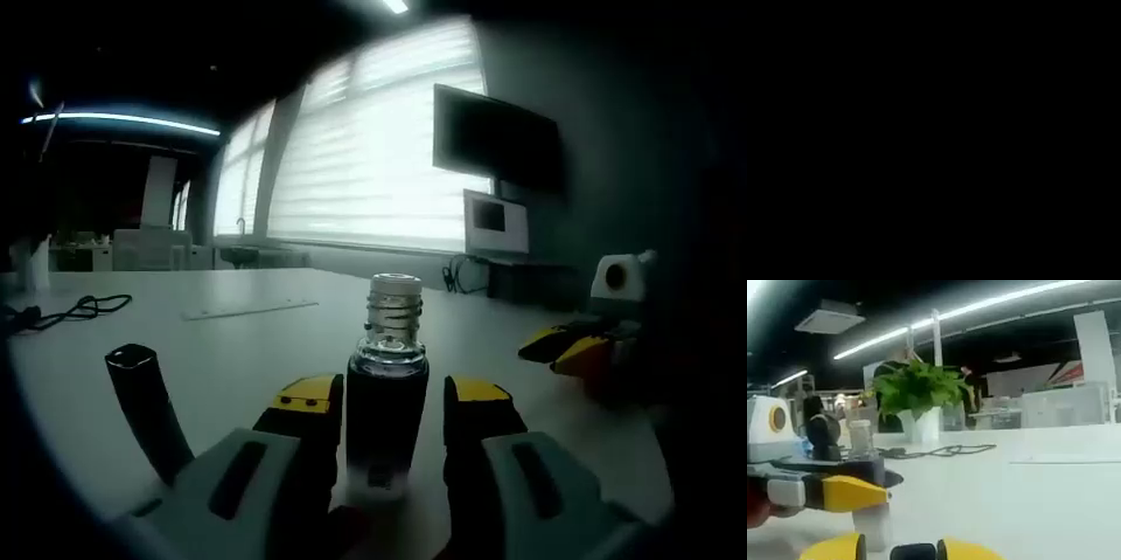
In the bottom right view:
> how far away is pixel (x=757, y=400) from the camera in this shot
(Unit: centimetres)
The camera is 22.0 cm from pixel (x=757, y=400).
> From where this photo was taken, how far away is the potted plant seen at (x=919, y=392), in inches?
Close to 37.9 in.
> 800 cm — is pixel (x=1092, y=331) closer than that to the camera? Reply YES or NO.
YES.
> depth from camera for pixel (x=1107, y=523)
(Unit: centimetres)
Pixel (x=1107, y=523) sits about 21.2 cm away.
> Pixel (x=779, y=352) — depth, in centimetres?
The depth is 479.2 cm.
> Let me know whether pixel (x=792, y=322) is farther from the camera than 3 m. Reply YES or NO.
YES.
